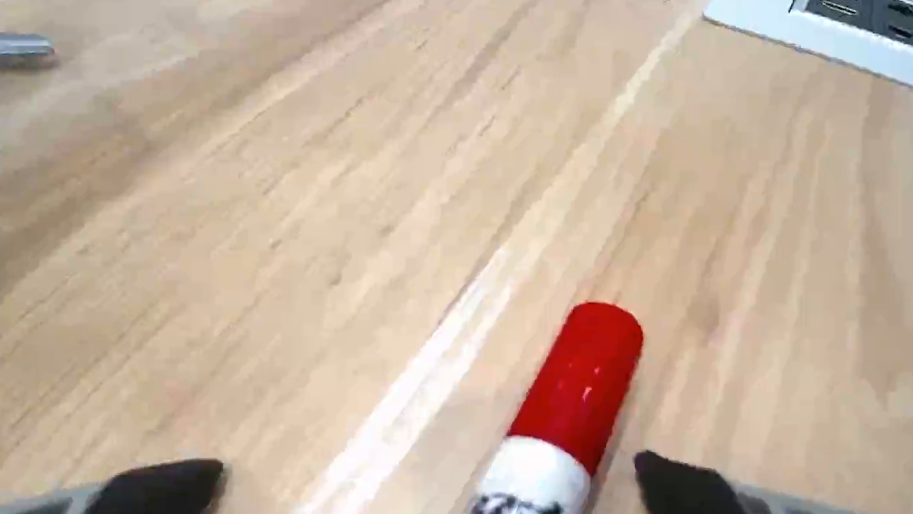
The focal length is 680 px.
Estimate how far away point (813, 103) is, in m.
0.215
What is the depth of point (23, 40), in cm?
22.5
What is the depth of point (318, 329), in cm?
15.0
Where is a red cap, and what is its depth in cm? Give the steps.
Location: (580, 385)
Edge pixels: (544, 361), (623, 399)
Span in pixels = √((623 - 544)² + (399 - 361)²) = 88 px
Actual span ≈ 1.6 cm
Depth = focal length × actual span / span in pixels = 680 × 1.6 / 88 = 12.4 cm
